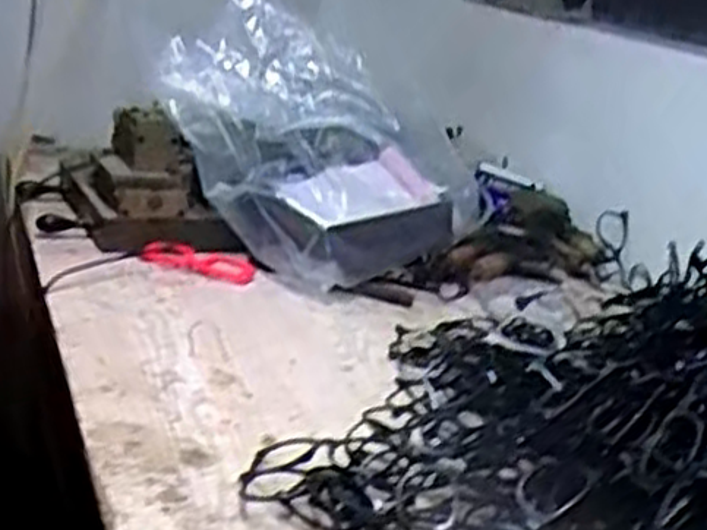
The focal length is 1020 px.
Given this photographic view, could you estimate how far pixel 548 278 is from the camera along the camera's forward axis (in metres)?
1.546

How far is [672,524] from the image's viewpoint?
2.467ft

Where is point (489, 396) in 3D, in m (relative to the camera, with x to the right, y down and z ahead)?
(0.135, 0.130, 1.007)

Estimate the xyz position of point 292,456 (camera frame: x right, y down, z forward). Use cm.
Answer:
(-5.7, 17.8, 94.5)

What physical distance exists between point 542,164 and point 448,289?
23.16 inches

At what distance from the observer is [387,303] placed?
1423 millimetres

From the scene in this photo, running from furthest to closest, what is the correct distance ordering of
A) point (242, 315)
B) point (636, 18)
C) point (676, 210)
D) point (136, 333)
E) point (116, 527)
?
point (676, 210) → point (636, 18) → point (242, 315) → point (136, 333) → point (116, 527)

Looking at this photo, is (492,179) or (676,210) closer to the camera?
(492,179)

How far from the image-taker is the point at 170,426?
1033mm

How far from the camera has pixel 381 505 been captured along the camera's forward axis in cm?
88.6

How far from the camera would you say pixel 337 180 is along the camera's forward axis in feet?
5.026

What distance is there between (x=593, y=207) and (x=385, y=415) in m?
1.103

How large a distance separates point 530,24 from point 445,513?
1.151 metres

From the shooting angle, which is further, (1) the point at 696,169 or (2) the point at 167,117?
(1) the point at 696,169

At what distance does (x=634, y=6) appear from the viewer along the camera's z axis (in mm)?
1741

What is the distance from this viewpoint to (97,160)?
1481mm

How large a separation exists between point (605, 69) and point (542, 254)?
45.1 centimetres

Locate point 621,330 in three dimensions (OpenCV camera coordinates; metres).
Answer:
(0.264, 0.064, 1.003)

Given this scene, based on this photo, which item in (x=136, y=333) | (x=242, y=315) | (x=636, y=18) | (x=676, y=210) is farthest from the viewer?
(x=676, y=210)

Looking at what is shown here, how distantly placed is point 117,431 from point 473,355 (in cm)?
38.5

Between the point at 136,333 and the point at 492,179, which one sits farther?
the point at 492,179

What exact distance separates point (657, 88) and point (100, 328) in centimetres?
112.7

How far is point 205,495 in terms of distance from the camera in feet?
2.988
